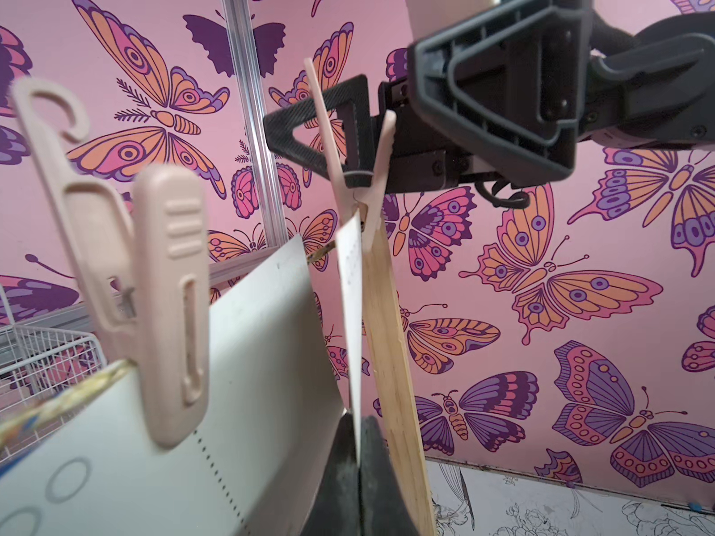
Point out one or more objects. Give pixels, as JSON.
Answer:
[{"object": "rough twisted string", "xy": [38, 413]}]

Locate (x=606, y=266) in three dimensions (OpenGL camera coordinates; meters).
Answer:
(0.375, 0.002, -0.448)

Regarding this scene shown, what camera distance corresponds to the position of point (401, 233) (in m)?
0.560

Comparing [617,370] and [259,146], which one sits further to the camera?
[259,146]

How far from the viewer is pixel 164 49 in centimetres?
48.4

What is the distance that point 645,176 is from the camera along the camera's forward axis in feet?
1.335

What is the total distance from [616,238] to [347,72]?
511 millimetres

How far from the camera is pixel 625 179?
0.416 metres

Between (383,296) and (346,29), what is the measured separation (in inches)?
20.96

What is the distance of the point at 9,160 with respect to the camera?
316 millimetres

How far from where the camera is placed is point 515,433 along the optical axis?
1.825 feet

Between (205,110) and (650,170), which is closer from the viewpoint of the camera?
(650,170)

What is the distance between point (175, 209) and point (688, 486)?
0.757 metres

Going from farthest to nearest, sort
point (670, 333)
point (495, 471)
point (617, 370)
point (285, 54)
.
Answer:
1. point (285, 54)
2. point (495, 471)
3. point (617, 370)
4. point (670, 333)

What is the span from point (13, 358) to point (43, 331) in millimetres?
28

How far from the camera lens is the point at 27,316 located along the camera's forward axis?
321 millimetres

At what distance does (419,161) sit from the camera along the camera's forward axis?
7.05 inches

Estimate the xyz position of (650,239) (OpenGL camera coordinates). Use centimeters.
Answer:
(41.6, 3.8, -42.0)
